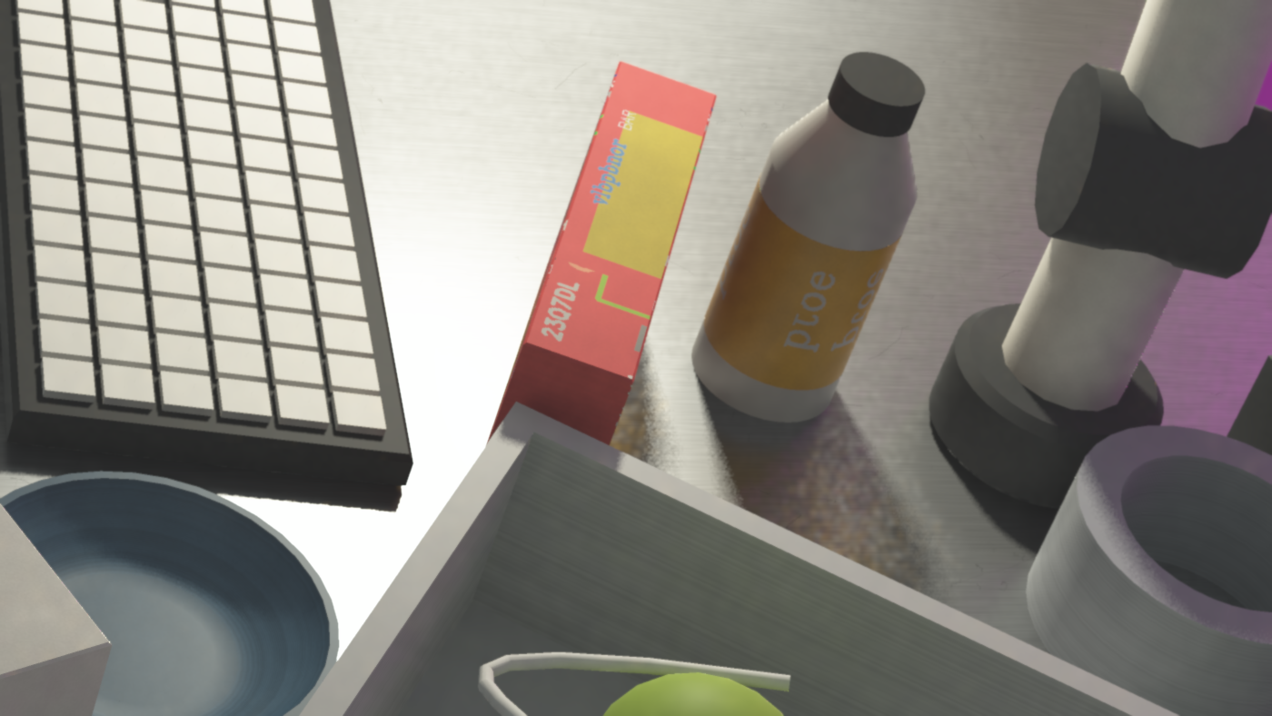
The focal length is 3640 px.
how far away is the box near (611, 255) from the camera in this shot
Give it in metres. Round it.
1.15 m.
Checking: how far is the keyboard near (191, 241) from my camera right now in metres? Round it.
1.22 m.
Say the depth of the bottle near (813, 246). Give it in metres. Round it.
1.22 m.
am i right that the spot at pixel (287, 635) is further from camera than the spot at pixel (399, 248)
No.
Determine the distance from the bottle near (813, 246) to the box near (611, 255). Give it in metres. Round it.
0.10 m.
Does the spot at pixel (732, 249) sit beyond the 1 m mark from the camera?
Yes.
